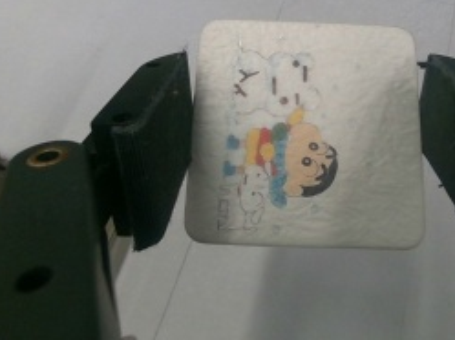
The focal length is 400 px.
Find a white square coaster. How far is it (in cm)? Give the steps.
Position in the image: (304, 170)
Edges: (194, 131), (419, 137)
Span in pixels = sqrt((419 - 194)^2 + (137 - 131)^2) = 225 px
Real span: about 5.3 cm
Distance = focal length * real span / span in pixels = 400 * 5.3 / 225 = 9.4 cm
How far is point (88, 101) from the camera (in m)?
0.198
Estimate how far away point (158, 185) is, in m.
0.078
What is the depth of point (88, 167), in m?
0.070
